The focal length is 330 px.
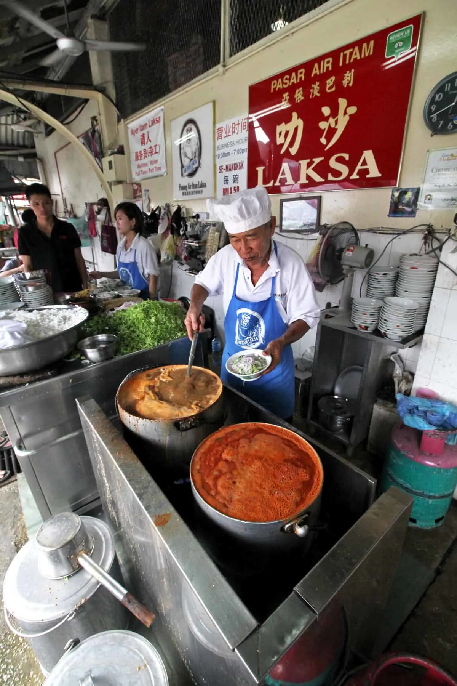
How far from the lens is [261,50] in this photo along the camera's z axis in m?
3.30

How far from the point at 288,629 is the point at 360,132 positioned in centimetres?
323

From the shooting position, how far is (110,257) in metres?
7.92

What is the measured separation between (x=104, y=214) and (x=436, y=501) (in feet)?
24.5

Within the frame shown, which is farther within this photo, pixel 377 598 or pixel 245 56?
pixel 245 56

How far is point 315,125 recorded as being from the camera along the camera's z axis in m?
3.00

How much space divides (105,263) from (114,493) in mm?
7844

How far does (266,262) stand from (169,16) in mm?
4712

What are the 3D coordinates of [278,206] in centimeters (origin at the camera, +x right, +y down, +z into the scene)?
(54, -148, 358)

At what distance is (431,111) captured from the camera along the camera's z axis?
2303mm

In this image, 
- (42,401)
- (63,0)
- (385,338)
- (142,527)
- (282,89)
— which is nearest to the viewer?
(142,527)

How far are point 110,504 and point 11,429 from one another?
72cm

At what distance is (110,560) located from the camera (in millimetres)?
1472

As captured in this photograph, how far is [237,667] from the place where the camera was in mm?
706

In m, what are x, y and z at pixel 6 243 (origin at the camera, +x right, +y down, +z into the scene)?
(-6.19, -2.77, 9.16)

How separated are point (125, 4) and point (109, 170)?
2.38 metres

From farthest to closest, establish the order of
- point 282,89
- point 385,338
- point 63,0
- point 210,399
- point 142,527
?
point 63,0
point 282,89
point 385,338
point 210,399
point 142,527

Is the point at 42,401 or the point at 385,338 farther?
the point at 385,338

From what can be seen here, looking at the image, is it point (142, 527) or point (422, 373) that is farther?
point (422, 373)

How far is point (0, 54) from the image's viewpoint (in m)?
5.22

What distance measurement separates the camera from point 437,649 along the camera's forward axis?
175 centimetres

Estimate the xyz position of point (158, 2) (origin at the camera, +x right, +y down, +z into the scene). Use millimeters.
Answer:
(-959, -4669, 4512)

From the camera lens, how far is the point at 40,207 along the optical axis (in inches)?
130
